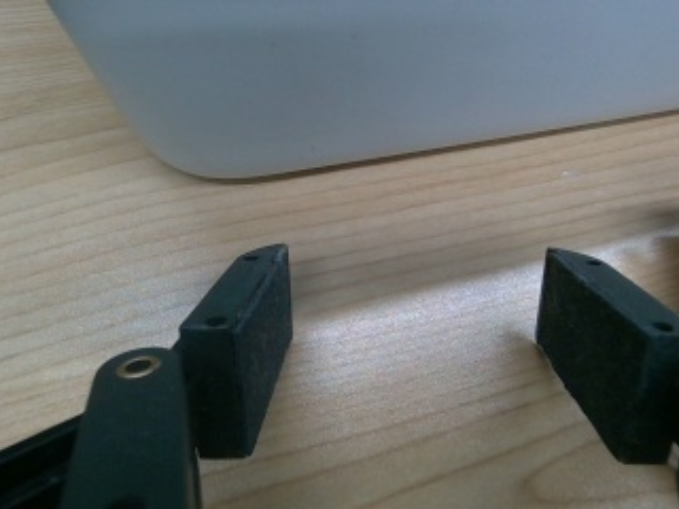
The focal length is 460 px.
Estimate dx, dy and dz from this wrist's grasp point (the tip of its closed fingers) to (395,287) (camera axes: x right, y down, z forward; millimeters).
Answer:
(-3, 1, 3)

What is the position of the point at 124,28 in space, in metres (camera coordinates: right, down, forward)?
(-0.041, -0.043, 0.090)

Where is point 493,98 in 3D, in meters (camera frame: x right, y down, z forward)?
(0.040, -0.041, 0.117)

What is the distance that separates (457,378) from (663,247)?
0.229ft

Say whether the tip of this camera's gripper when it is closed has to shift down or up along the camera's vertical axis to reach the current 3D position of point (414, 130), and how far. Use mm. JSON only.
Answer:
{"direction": "up", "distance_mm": 41}

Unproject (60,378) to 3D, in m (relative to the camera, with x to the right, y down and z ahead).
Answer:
(-0.062, 0.028, 0.107)

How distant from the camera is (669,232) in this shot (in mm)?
121

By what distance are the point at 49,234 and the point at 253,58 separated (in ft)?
0.25

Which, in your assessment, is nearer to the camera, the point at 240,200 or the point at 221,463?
the point at 221,463

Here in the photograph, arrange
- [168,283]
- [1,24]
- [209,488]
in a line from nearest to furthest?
[209,488] < [168,283] < [1,24]

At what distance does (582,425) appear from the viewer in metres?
0.10

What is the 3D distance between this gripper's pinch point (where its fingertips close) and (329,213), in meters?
0.03

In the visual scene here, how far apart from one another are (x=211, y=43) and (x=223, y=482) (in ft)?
0.29

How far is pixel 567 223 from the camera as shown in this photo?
0.12 metres

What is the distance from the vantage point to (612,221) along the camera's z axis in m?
0.12

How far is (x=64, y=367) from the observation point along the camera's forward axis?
10.8 centimetres

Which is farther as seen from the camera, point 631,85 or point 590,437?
point 631,85

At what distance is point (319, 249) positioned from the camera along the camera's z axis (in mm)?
121

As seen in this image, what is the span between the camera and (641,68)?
118 mm

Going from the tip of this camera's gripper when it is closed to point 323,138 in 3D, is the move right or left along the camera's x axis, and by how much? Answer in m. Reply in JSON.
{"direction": "left", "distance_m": 0.022}

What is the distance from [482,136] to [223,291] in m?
0.09

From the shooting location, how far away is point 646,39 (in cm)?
10.8

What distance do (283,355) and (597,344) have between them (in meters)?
0.06

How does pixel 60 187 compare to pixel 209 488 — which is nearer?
pixel 209 488

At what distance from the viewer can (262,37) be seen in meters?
0.09

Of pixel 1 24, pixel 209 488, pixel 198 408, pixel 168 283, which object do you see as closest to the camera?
pixel 198 408

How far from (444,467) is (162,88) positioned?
3.96 inches
